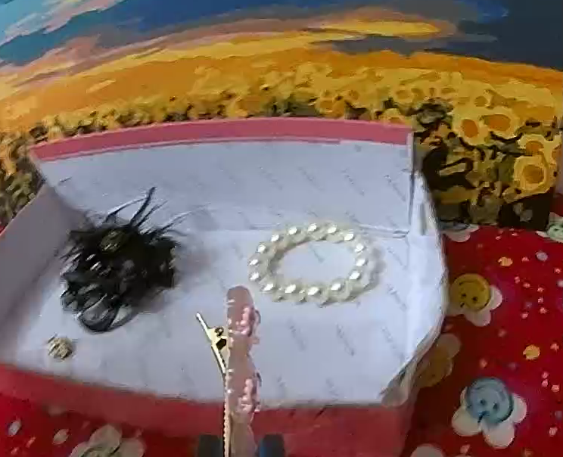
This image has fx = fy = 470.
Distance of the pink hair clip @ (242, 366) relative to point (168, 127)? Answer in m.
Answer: 0.202 m.
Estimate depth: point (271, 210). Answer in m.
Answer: 0.319 m.
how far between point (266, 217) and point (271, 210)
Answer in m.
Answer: 0.006 m.
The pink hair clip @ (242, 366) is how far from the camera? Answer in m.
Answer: 0.122 m.
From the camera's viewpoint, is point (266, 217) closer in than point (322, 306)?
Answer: Nope.
